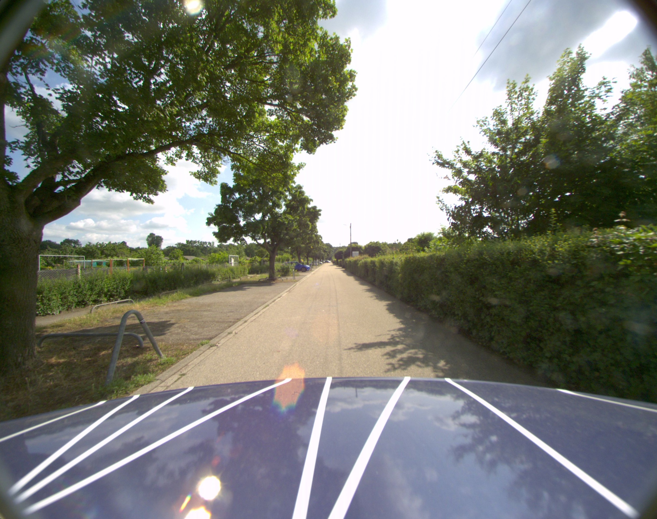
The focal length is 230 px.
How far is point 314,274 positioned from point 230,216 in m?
13.9

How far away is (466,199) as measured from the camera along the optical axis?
711 centimetres

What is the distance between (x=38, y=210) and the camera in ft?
11.9

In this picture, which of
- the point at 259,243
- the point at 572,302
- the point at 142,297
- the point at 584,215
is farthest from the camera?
the point at 259,243

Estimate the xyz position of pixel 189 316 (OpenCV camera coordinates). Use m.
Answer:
(-4.44, 1.72, 7.32)

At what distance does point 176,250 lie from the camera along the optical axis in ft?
167

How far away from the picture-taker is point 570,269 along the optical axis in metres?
2.57

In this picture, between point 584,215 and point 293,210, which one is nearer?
point 584,215

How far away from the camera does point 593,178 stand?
4854 mm

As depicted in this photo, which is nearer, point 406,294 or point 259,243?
point 406,294

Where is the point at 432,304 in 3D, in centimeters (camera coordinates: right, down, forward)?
(272, 113, 614)

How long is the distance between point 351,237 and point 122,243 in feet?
158

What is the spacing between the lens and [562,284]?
8.63ft

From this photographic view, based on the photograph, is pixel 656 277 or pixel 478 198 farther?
pixel 478 198

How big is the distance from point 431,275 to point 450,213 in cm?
193

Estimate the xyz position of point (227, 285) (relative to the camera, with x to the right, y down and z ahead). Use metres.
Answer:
(-6.64, 1.52, 15.02)

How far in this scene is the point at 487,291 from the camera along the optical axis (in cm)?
384

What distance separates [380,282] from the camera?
1264 centimetres

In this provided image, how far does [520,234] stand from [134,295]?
1476cm

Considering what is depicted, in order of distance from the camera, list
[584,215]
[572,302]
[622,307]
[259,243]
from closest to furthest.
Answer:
[622,307] < [572,302] < [584,215] < [259,243]

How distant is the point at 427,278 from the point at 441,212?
1946 millimetres

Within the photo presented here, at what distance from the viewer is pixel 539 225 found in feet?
17.8

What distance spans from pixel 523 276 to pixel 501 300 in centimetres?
46
